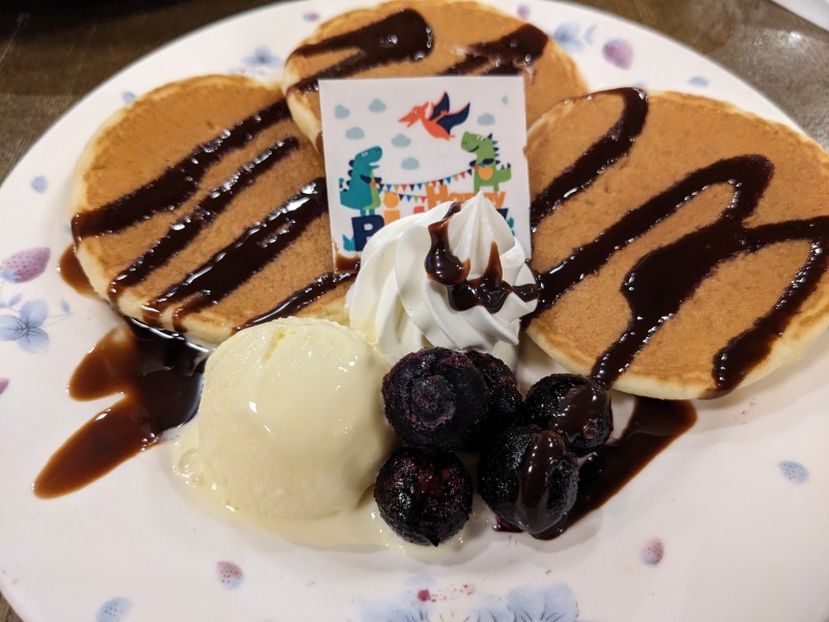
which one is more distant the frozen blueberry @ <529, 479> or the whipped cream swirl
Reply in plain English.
I think the whipped cream swirl.

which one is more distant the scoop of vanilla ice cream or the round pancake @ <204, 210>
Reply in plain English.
I think the round pancake.

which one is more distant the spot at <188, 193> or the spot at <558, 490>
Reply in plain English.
I think the spot at <188, 193>.

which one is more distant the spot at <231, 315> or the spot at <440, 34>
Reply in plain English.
I think the spot at <440, 34>.

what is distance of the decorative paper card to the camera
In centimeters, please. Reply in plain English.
It's about 23.2cm away.

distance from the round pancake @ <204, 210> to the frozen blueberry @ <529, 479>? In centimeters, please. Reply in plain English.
About 11.2cm apart.

